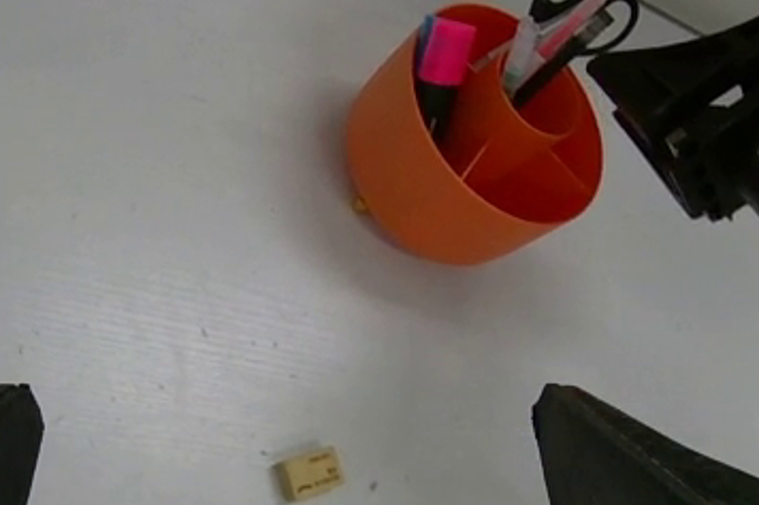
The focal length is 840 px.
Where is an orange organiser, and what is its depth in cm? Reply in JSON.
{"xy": [510, 175], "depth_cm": 51.0}
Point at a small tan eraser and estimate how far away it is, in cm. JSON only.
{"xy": [310, 474], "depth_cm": 44.9}
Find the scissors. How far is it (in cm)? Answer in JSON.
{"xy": [566, 5], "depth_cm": 51.6}
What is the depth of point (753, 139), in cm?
40.8
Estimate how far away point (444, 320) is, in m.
0.543
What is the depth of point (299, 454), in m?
0.461
